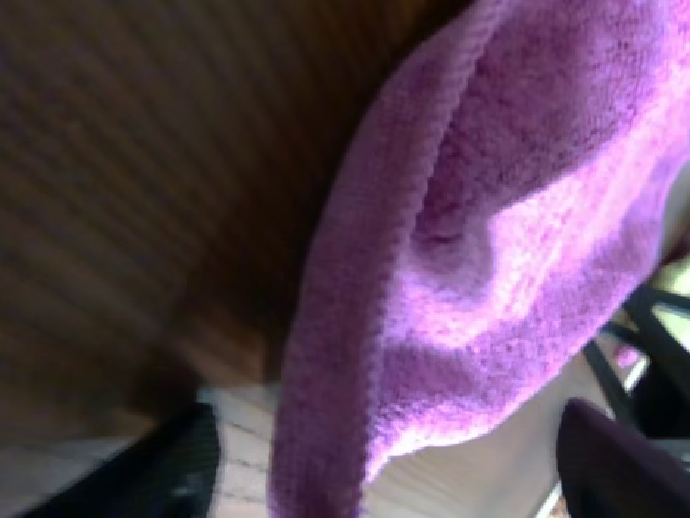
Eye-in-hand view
Query: Does the TCP fall short of the cloth at <530, 133> after 10 mm along its heading?
(A) Yes
(B) No
Result: (A) Yes
Query: does the gripper need to shift left to line up with the cloth at <530, 133>
(A) Yes
(B) No
Result: (B) No
